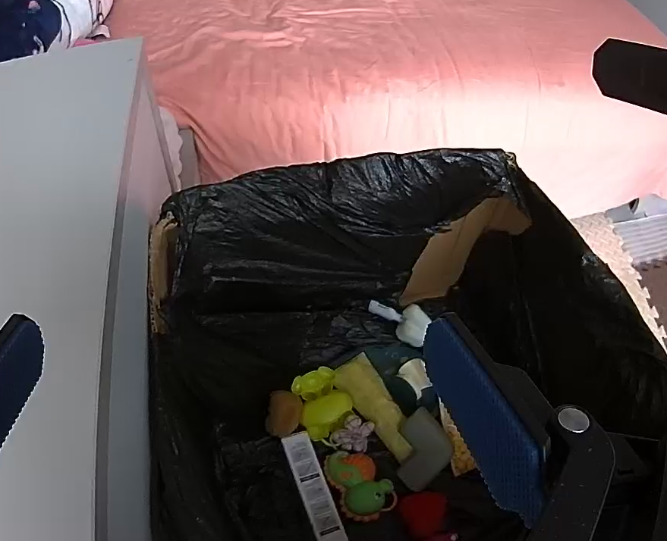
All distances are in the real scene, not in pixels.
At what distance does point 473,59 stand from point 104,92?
0.788 meters

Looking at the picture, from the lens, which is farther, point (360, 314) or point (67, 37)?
point (67, 37)

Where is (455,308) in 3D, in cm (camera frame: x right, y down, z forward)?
(14.4, 4.7, 53.6)

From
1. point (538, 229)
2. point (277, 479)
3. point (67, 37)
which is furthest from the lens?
point (67, 37)

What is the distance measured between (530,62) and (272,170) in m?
0.773

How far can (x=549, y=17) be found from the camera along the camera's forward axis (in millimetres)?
1008

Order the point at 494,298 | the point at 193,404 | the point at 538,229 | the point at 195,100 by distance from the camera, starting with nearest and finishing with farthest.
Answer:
1. the point at 193,404
2. the point at 538,229
3. the point at 494,298
4. the point at 195,100

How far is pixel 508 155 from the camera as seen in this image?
15.18 inches

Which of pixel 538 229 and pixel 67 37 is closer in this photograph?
pixel 538 229

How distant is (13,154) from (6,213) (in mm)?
54

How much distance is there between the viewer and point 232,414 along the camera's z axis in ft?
1.372

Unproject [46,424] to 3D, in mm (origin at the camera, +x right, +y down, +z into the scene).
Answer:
(-113, 69, 160)

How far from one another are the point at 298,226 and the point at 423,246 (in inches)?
5.70

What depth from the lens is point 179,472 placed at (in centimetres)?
23.8

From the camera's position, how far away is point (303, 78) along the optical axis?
2.545ft

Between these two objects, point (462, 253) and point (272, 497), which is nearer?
point (272, 497)

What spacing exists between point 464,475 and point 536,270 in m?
0.206

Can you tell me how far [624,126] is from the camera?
0.972 metres

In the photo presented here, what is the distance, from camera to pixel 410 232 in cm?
43.2

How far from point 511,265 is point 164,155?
35.1 cm

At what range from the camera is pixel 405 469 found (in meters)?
0.417

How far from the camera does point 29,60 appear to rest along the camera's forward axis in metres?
0.302

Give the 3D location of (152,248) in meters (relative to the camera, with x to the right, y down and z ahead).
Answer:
(-0.128, -0.014, 0.314)
